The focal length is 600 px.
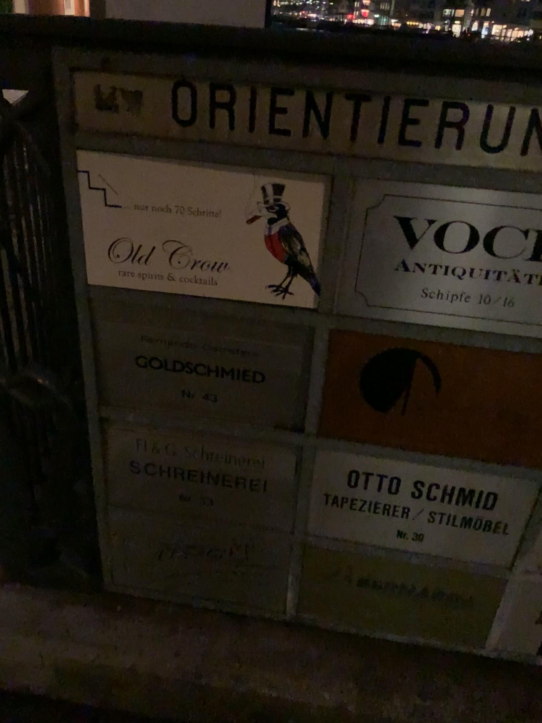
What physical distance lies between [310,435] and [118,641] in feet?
1.90

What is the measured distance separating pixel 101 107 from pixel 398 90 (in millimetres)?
353

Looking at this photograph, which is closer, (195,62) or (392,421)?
(195,62)

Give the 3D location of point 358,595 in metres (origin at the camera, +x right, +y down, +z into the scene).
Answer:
(0.16, 0.42, 1.04)

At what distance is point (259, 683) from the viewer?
3.51 feet

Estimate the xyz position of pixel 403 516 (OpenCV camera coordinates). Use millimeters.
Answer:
(213, 259, 949)

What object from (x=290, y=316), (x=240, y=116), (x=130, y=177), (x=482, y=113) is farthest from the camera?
(x=290, y=316)

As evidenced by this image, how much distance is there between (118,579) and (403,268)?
79 cm

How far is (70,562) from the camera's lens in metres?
1.25

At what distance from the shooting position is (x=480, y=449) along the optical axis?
0.86m

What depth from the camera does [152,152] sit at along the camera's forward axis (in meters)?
0.74

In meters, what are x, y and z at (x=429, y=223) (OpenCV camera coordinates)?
(0.19, -0.16, 0.73)

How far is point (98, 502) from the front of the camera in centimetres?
105

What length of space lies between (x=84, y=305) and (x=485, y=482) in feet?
2.12

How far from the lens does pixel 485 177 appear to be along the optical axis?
0.69 meters

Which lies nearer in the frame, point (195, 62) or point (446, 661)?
point (195, 62)

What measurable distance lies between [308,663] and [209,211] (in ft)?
2.73

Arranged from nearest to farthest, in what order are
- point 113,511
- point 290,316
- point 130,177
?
point 130,177, point 290,316, point 113,511

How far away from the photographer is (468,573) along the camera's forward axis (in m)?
0.98

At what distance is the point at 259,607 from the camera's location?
3.66ft

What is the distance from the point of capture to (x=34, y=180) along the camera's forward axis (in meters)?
1.38

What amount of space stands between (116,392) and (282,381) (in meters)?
0.27

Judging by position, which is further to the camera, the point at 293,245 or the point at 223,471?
the point at 223,471
